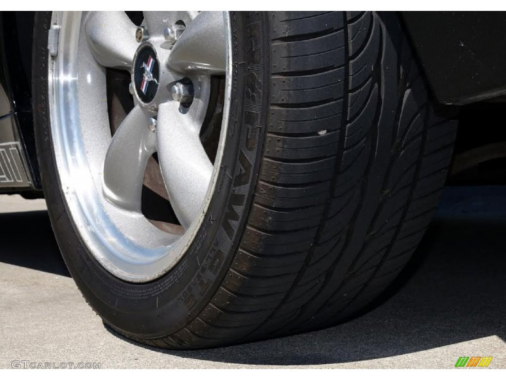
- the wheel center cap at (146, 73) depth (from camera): 1.26 m
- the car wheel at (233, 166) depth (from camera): 1.05 m
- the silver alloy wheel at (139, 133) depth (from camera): 1.32 m
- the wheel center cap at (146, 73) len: 0.07 m
